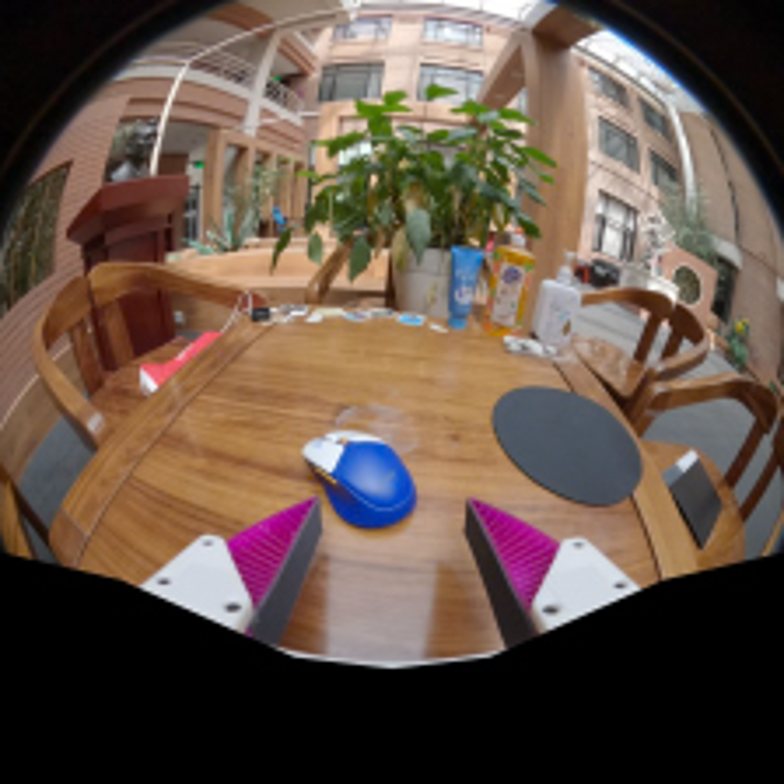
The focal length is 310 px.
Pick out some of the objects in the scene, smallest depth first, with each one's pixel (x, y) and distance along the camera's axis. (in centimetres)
blue computer mouse: [369, 484]; 21.0 cm
black round mouse pad: [565, 442]; 30.6 cm
white pump bottle: [558, 299]; 51.6 cm
blue tube: [467, 264]; 52.0 cm
red and white box: [152, 376]; 52.9 cm
orange bottle: [505, 309]; 54.1 cm
wooden chair: [316, 292]; 88.1 cm

